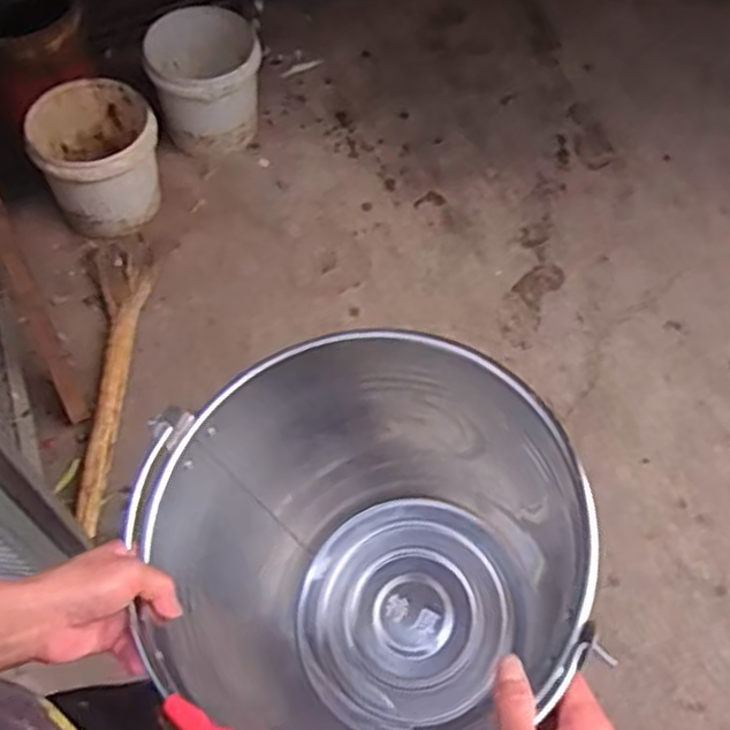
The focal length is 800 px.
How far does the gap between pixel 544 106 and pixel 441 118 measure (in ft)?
0.930

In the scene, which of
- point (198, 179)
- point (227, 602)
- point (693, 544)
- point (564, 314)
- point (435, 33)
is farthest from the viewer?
point (435, 33)

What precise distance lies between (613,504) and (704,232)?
2.555ft

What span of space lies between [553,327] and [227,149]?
93.5 cm

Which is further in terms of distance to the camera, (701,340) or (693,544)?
(701,340)

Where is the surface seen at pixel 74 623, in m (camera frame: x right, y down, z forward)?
(-0.182, 0.161, 0.511)

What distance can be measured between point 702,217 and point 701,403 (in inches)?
20.73

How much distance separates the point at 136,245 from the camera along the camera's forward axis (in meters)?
1.851

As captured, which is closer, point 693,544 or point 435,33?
point 693,544

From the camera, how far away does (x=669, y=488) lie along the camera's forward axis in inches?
63.31

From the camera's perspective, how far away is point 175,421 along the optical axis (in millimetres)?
604

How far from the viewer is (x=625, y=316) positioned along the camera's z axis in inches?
70.97

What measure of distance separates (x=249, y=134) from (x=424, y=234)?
1.765 feet

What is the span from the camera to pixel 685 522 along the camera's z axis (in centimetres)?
156.7

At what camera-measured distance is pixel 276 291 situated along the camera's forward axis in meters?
1.773

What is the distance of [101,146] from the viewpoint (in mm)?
1878

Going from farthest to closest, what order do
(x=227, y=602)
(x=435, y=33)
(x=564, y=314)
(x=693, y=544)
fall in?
(x=435, y=33), (x=564, y=314), (x=693, y=544), (x=227, y=602)

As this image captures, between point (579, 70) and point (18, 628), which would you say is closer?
point (18, 628)

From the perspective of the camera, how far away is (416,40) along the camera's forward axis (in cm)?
222.1

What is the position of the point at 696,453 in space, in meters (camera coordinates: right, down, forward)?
(0.670, 0.177, 1.650)

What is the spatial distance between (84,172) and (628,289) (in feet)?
4.048

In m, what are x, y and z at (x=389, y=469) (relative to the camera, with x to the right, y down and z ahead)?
(0.026, 0.108, 0.844)

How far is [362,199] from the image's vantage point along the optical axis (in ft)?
6.398
